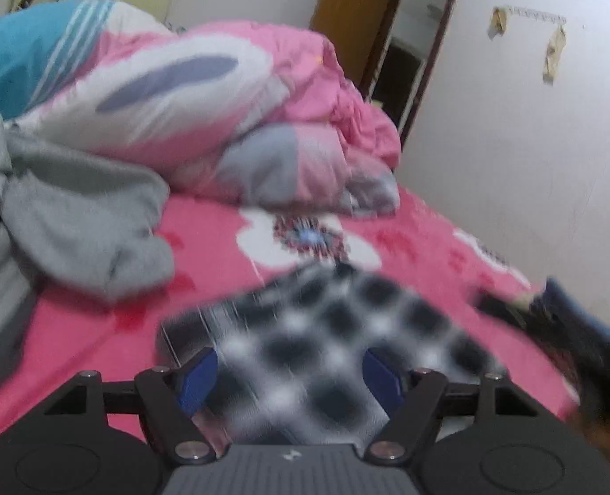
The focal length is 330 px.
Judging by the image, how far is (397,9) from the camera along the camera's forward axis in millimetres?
2305

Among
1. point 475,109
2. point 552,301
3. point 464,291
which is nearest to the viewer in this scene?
point 552,301

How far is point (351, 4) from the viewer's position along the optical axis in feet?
6.565

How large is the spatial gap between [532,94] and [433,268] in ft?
4.750

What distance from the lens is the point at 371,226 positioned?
2.134ft

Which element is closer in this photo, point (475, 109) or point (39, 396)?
point (39, 396)

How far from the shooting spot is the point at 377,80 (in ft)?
9.633

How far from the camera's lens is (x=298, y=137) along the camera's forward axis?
0.545m

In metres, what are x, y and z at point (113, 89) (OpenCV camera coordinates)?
(-0.236, -0.206, 0.332)

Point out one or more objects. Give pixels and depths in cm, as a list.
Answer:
- grey sweatshirt (44, 222): 24.2 cm
- brown door (350, 23): 211.2 cm
- black-and-white plaid garment (332, 328): 29.0 cm
- pink flowered bedcover (102, 328): 23.5 cm

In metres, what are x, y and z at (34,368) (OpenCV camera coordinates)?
(-0.203, 0.086, 0.174)

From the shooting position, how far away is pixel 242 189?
515mm

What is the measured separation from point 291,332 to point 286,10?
8.494 feet

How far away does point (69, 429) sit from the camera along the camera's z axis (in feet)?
0.168

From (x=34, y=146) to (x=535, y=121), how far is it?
186.1 cm

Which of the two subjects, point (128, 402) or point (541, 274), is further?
point (541, 274)

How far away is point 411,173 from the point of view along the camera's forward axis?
2.095 meters

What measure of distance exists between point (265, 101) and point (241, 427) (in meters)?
0.496
